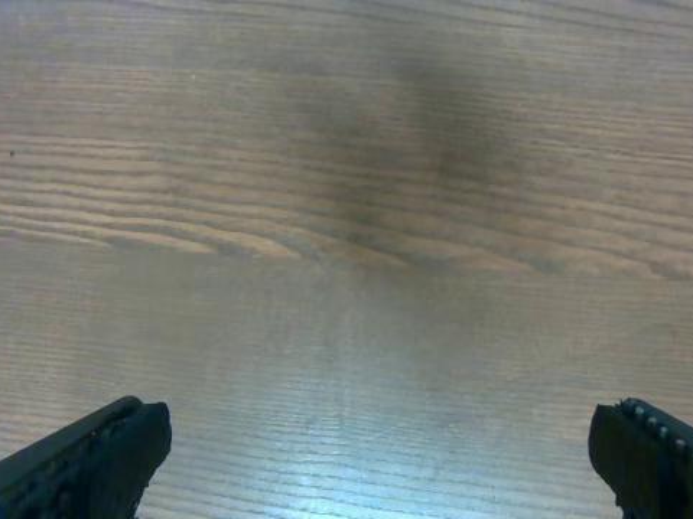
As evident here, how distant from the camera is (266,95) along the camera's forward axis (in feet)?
1.172

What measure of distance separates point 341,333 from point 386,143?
0.461 feet

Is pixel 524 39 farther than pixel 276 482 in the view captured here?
Yes

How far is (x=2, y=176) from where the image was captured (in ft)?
1.190

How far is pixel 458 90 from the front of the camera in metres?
0.345

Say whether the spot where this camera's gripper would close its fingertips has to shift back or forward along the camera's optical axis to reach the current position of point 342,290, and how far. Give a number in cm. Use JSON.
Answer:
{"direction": "forward", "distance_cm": 22.8}

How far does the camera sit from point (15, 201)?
35.8cm

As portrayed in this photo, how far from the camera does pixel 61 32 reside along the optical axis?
38.4 centimetres

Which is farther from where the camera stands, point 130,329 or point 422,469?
point 130,329

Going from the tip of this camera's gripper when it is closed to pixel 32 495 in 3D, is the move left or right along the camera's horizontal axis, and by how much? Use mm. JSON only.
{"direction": "left", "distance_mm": 47}

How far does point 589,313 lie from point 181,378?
278 mm

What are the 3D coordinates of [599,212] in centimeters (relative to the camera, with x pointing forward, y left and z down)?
(31.7, -17.9, -3.3)

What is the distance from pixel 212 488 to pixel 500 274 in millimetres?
234

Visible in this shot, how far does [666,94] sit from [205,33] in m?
0.354

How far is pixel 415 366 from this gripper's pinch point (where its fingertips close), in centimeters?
22.0

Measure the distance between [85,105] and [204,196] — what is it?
121mm

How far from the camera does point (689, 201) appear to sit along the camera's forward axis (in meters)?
0.313

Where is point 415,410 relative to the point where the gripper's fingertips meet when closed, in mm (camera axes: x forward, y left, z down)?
(208, -38, 65)

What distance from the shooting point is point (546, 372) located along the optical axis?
0.983ft

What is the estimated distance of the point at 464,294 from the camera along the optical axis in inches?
12.38

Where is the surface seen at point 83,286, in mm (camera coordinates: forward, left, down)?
(340, 183, 19)

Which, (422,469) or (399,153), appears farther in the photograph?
(399,153)

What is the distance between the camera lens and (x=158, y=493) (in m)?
0.308

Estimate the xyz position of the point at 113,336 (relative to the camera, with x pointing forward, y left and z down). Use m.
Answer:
(0.331, 0.158, 0.053)
